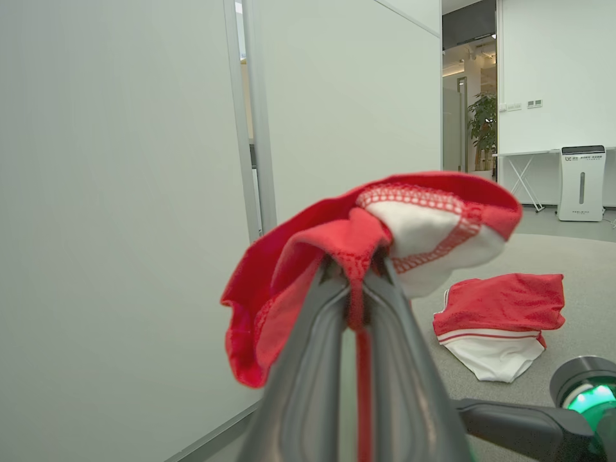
1. I'm trying to figure out if the point at 224,97 or the point at 148,60 is closer to the camera. Which?
point at 148,60
2. If you stretched a string from the point at 546,206 straight to the point at 148,60, how long would it be in centimetres? Just the number.
372.1
3. What's the camera depth reading for the point at 319,176 in centimetres? Just the number.
87.2
4. Estimate the real-world distance between the point at 484,31 and the point at 319,176. In centimetres, please. Just the number.
350.7
